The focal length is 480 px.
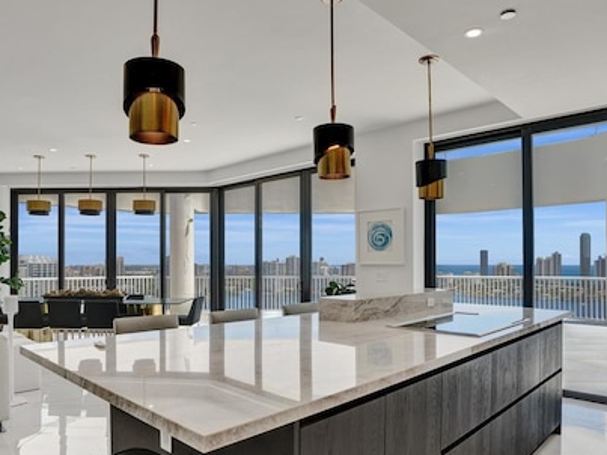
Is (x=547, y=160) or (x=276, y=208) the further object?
(x=276, y=208)

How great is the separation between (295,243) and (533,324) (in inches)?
178

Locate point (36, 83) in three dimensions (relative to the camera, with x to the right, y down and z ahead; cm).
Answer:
(-233, -125, 419)

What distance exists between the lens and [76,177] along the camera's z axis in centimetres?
833

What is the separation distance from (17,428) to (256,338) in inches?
98.6

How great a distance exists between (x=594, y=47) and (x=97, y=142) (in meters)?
5.44

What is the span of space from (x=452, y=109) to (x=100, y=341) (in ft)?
13.8

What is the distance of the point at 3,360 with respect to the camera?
11.4 ft

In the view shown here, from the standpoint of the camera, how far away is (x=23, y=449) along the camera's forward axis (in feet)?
10.1

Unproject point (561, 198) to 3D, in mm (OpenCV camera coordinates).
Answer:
(2401, -262, 4681)

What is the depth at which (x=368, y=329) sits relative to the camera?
258cm

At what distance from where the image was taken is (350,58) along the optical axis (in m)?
3.73

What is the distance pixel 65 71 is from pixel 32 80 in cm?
43

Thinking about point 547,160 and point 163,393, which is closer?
point 163,393

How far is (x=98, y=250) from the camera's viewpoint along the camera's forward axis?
8.48 m

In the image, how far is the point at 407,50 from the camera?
12.0 ft

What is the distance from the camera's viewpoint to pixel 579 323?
464 cm

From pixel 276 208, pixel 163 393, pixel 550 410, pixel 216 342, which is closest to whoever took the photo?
pixel 163 393

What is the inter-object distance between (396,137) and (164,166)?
401cm

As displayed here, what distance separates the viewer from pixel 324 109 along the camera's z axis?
499 centimetres

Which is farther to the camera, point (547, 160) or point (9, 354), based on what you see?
point (547, 160)

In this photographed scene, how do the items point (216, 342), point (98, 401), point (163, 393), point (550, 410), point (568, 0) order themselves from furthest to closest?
point (98, 401) → point (550, 410) → point (568, 0) → point (216, 342) → point (163, 393)

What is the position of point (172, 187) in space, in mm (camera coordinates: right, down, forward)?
(-2324, -691, 8484)
